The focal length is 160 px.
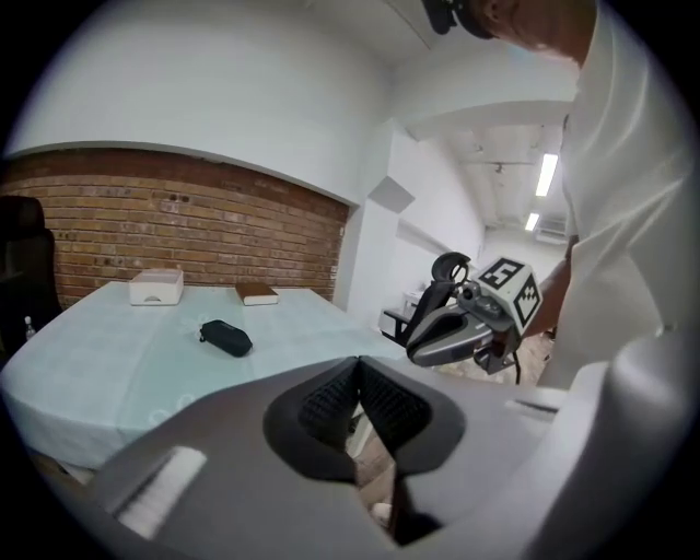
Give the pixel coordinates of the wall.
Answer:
(164, 230)

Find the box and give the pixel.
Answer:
(156, 286)

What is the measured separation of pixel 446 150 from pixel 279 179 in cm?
245.0

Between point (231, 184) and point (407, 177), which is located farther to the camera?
point (407, 177)

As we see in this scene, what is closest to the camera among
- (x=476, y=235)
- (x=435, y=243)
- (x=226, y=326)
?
(x=226, y=326)

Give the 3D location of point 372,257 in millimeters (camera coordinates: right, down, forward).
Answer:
(156, -155, 1212)

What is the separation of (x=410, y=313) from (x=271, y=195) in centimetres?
156.2

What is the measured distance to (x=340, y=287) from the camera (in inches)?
48.18

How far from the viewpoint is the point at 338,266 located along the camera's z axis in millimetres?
1257

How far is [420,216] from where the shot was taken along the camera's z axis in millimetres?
1630

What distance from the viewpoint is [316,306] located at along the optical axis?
78.4 cm

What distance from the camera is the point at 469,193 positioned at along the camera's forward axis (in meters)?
2.668

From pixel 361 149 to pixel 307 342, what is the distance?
4.166 feet

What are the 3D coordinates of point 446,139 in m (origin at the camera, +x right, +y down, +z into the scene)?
(1.372, -2.007, 1.763)

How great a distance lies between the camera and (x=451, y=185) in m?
2.053

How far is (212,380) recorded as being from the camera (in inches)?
9.36

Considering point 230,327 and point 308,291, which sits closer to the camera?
point 230,327

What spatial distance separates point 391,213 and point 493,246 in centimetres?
443.9

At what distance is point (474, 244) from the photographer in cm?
327.1
